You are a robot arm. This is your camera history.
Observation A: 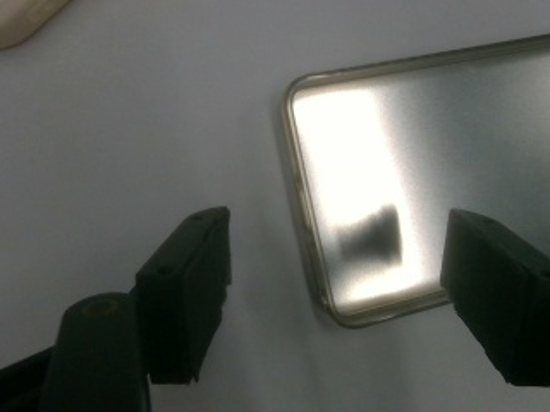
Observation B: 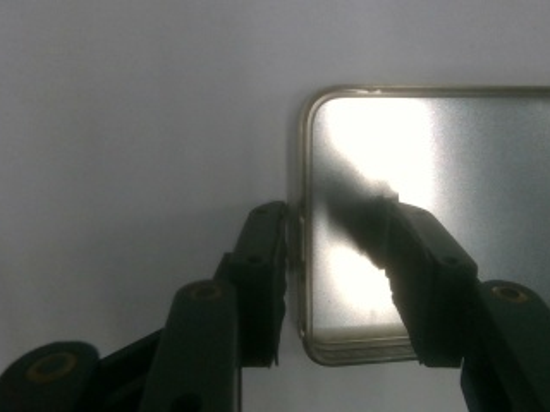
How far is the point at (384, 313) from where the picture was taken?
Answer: Its depth is about 11.9 cm.
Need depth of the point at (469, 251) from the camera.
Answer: I'd say 11.4 cm.
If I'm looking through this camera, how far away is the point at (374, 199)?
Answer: Looks like 10.8 cm.
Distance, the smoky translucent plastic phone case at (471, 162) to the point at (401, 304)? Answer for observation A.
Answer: About 5.7 cm apart.
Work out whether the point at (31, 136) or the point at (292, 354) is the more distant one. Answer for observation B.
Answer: It's the point at (292, 354).
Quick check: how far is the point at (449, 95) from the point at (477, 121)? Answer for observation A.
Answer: 1.4 cm
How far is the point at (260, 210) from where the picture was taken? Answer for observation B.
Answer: That's 10.3 cm.
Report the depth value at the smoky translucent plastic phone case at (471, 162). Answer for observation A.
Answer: I'd estimate 12.8 cm.
